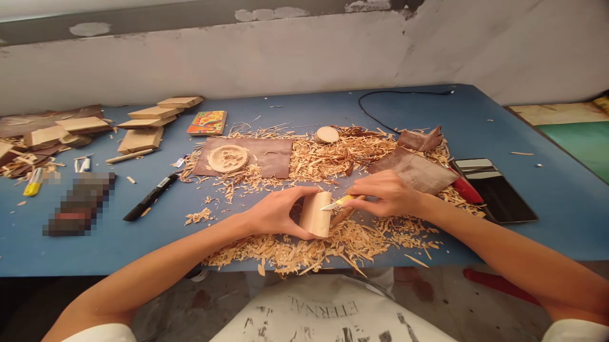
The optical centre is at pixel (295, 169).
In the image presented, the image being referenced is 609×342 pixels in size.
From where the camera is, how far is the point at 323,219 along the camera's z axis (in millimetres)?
215

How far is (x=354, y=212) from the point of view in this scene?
289 millimetres

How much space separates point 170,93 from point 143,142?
24.9 centimetres

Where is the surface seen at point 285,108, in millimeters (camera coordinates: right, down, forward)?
(-31, -245, 454)

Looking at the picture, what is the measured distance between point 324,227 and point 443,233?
230 mm

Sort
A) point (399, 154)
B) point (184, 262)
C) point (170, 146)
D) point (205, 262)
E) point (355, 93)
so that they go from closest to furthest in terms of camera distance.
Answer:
point (184, 262) < point (205, 262) < point (399, 154) < point (170, 146) < point (355, 93)

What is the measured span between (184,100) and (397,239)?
687 mm

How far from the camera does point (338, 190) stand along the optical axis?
31.2 centimetres

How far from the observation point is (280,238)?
27.3 cm

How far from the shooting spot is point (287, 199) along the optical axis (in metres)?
0.231

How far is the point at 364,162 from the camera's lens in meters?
0.340

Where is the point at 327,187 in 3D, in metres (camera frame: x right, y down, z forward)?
(0.069, 0.049, 0.317)

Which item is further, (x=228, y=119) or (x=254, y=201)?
(x=228, y=119)

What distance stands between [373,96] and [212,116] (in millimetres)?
488

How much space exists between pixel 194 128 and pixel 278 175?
296mm

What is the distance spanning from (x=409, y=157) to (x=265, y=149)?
12.73 inches

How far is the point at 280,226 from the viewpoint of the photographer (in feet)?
0.781

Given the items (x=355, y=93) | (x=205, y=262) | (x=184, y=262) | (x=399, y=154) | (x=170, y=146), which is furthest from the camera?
(x=355, y=93)

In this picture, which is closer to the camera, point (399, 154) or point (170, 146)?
point (399, 154)

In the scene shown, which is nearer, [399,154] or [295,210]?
[295,210]

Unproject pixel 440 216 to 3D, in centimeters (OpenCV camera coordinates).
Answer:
(21.5, 9.4, 22.3)

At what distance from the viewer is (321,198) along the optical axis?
23.6cm

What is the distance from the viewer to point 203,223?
0.295 m
